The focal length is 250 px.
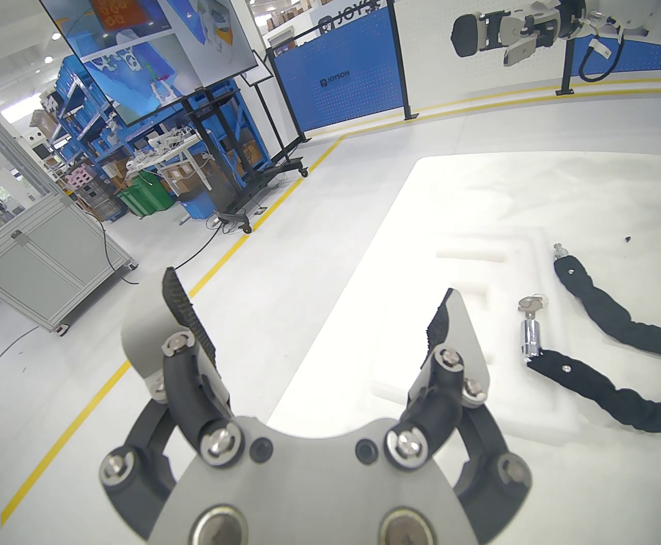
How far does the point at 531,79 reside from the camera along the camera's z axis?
2.067 m

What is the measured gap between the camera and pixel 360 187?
2021 millimetres

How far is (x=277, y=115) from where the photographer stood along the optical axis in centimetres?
318.1

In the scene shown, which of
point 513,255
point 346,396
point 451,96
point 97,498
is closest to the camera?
point 346,396

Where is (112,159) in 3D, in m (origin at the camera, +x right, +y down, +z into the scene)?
(-3.714, -2.157, 4.292)

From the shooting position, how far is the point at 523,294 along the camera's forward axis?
0.315 metres

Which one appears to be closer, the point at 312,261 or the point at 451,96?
the point at 312,261

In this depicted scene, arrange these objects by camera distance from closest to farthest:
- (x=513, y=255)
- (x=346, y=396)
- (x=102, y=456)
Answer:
(x=346, y=396), (x=513, y=255), (x=102, y=456)

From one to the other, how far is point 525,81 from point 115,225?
20.356 ft

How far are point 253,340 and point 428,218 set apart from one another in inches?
40.86

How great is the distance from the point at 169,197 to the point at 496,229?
4440 millimetres

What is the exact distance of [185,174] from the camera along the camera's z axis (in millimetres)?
2736

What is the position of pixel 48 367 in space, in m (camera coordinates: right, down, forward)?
(-2.095, 0.709, 1.769)

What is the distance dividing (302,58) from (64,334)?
12.466 feet

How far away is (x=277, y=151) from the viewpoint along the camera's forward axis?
3228mm

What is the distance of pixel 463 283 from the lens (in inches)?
14.11

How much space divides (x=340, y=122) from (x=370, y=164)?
1.352 meters

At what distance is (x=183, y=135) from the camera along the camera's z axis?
2330 millimetres

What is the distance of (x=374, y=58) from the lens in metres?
2.476

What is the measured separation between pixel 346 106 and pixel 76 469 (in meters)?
3.908

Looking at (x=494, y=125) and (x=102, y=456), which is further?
(x=494, y=125)

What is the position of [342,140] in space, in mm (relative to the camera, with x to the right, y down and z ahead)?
(328, -1690, 3023)

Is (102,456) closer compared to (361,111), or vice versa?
(102,456)
